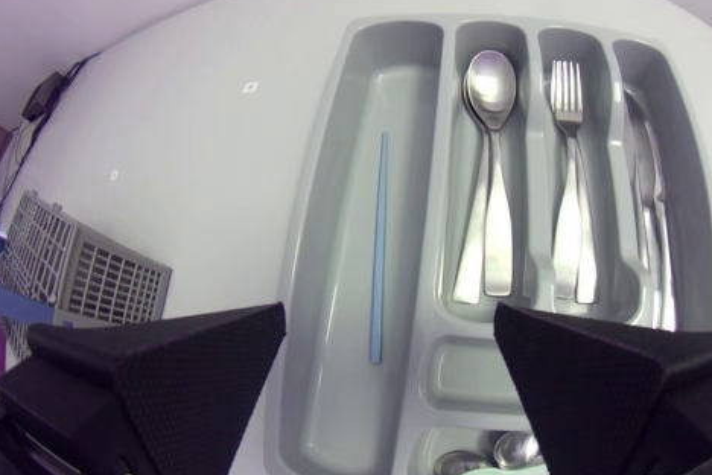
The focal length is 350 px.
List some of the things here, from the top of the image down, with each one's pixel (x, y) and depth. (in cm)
- silver spoon: [490, 81]; 25.2 cm
- silver knife: [630, 153]; 22.3 cm
- silver fork: [574, 248]; 21.2 cm
- silver spoon: [467, 288]; 22.1 cm
- silver spoon: [516, 448]; 16.8 cm

